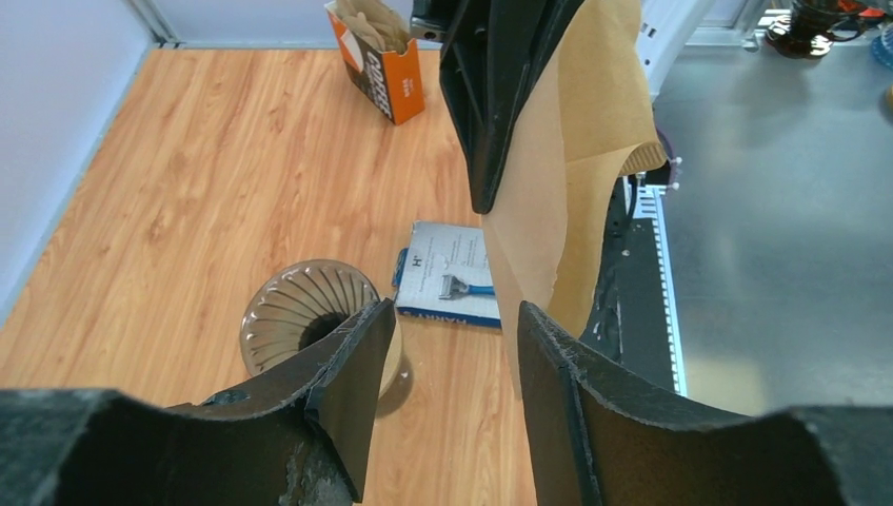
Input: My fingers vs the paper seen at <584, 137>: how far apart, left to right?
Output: 40 mm to the right
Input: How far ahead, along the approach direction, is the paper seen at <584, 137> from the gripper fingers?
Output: approximately 34 mm
